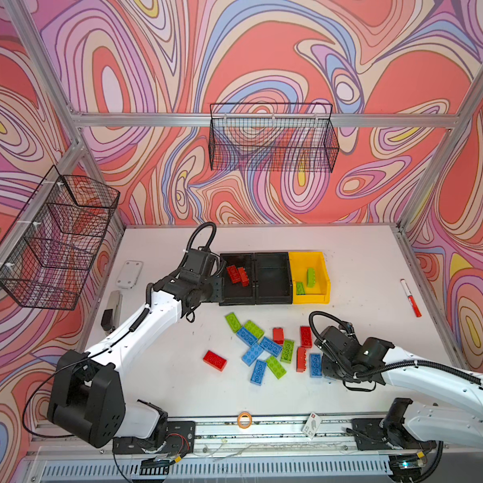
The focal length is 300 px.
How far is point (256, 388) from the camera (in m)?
0.83
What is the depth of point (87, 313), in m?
1.02
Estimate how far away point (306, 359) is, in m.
0.87
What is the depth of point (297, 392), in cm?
82.7
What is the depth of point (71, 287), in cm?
74.4
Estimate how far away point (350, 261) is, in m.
1.13
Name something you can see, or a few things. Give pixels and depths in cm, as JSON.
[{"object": "orange rubber ring", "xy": [244, 413], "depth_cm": 77.1}, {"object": "white plastic plate", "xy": [131, 271], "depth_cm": 107.3}, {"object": "yellow bin", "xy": [300, 263], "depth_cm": 107.8}]
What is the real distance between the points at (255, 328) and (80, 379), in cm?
54.4
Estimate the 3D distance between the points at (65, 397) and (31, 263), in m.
0.44
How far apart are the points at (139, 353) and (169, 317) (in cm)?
8.3
